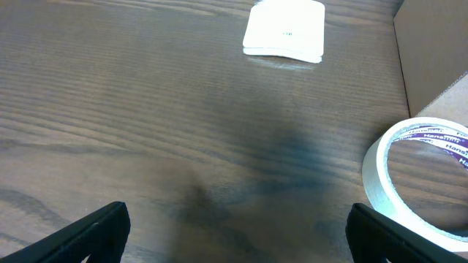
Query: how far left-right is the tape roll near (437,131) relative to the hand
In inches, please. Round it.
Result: 6 inches right
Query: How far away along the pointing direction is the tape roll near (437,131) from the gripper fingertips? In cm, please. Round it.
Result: about 9 centimeters
